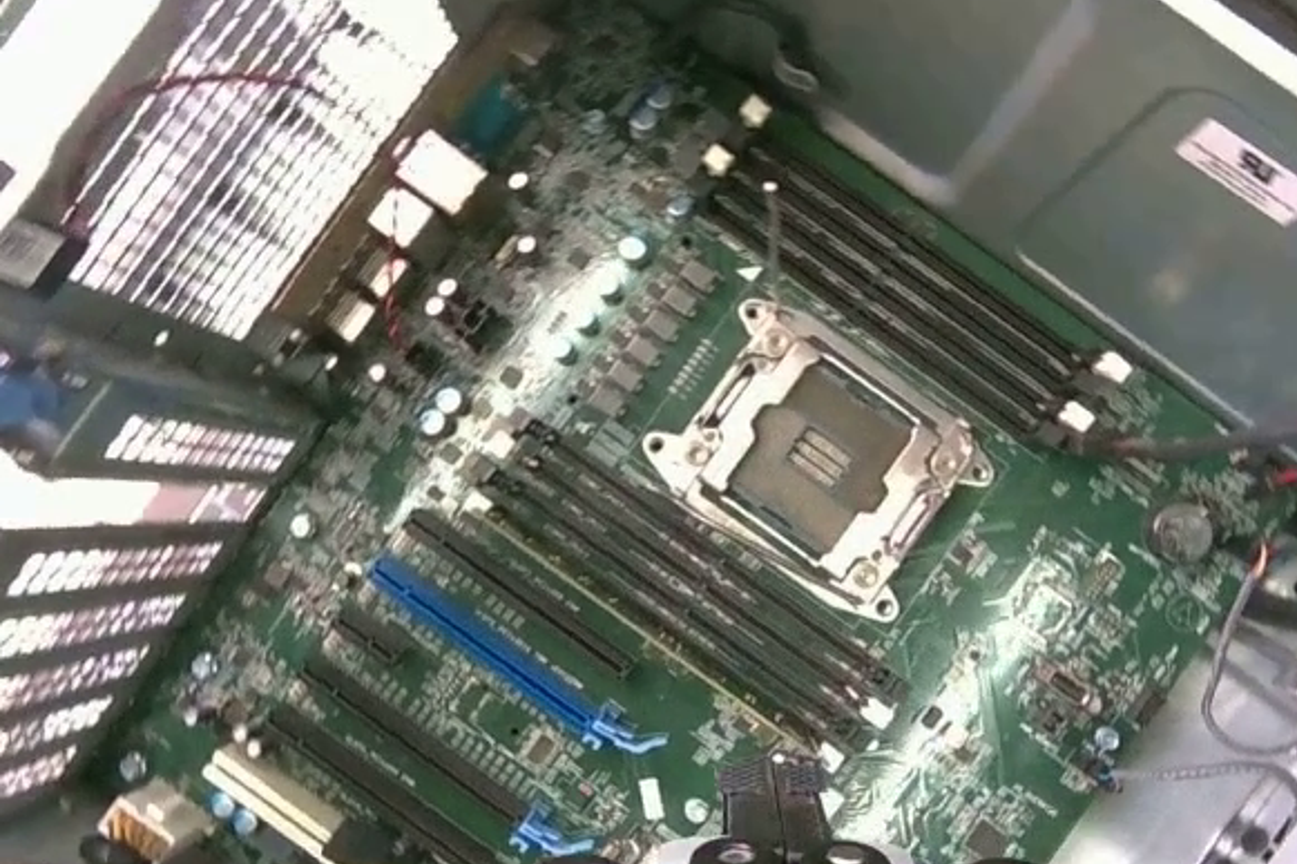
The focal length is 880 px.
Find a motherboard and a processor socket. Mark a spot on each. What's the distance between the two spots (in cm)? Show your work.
Motherboard: at (697, 481), depth ≈ 29.9 cm
Processor socket: at (815, 458), depth ≈ 29.9 cm
Difference across the image ≈ 4.1 cm
Depth difference = 29.9 − 29.9 = 0.0 cm
Straight-line distance = √(difference across the image² + depth difference²) = √(4.1² + 0.0²) = 4.1 cm
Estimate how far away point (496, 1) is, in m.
0.254
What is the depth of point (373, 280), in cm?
28.8
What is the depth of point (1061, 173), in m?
0.242
